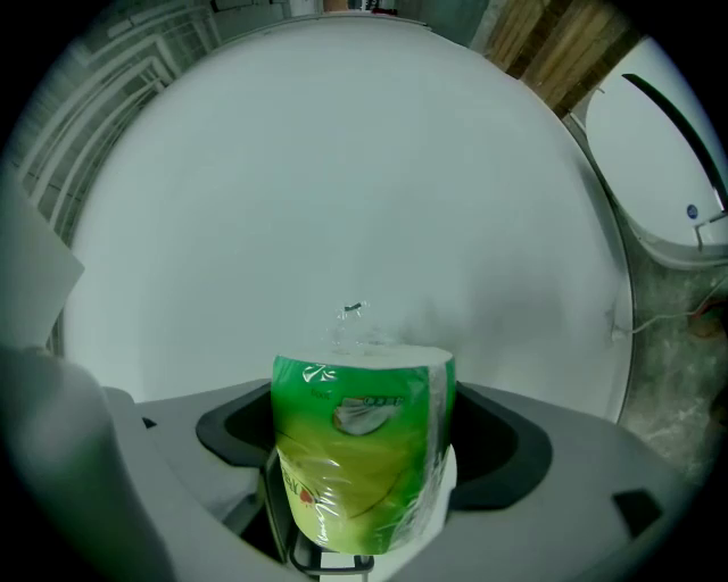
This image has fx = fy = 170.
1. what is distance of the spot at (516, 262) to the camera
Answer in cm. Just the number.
16.6
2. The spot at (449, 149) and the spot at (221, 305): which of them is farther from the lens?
spot at (449, 149)
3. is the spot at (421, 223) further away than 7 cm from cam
Yep.
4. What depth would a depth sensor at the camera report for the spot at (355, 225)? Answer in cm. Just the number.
15.5
